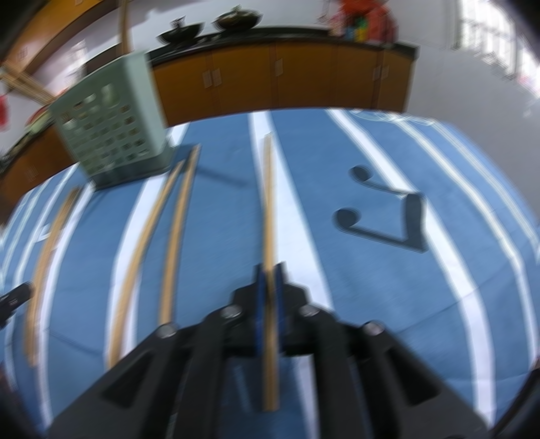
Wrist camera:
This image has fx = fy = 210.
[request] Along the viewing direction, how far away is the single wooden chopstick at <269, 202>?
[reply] 6.8 inches
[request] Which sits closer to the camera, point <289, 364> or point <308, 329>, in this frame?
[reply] Point <308, 329>
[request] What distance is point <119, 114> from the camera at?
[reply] 5.9 inches
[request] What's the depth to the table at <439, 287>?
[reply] 4.4 inches
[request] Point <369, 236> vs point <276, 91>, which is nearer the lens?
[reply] Point <369, 236>
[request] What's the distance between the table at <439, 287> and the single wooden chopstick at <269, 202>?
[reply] 6.2 inches
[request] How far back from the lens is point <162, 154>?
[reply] 8.3 inches
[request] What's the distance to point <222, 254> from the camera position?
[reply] 5.7 inches
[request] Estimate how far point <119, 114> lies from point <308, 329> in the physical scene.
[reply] 9.3 inches
